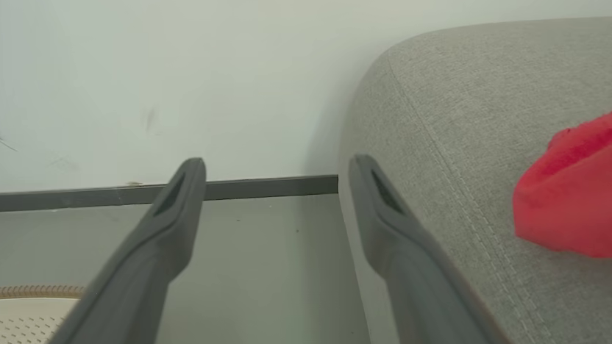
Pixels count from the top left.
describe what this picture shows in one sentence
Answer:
Two open grey gripper fingers point toward a white wall and grey floor, with grey upholstered furniture and a red fabric-like item on the right and part of a pale item with a tan rim at the lower left.
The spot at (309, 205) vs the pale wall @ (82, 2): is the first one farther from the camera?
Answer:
Yes.
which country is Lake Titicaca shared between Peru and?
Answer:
Bolivia
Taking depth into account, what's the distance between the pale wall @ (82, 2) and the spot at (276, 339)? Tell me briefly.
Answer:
The distance of the pale wall @ (82, 2) from the spot at (276, 339) is about 49.8 cm.
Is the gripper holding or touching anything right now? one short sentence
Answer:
The gripper fingers are open with nothing held between them.
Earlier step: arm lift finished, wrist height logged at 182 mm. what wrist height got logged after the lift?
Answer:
182 mm
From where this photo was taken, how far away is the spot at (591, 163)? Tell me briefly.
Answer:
The depth of the spot at (591, 163) is 16.3 cm.
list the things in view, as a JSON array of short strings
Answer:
["white wall", "dark baseboard", "grey floor", "grey upholstered furniture", "red cloth-like item", "woven-looking item with tan rim", "two gripper fingers"]
